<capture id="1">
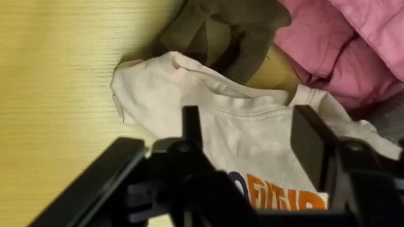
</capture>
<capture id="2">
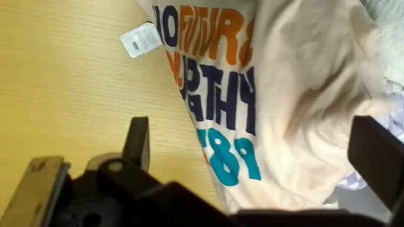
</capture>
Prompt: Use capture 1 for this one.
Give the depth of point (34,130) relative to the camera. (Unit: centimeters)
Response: 41.4 centimetres.

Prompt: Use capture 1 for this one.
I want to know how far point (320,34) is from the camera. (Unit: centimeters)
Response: 39.5 centimetres.

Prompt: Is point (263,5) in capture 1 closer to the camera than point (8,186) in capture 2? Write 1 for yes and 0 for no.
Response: 1

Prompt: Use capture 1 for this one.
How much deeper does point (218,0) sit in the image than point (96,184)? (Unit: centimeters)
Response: 26.1 centimetres.

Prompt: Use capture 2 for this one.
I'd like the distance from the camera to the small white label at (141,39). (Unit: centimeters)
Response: 43.5 centimetres.

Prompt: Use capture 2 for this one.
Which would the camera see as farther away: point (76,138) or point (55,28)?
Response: Point (76,138).

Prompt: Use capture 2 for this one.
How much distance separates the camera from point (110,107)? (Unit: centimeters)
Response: 47.7 centimetres.

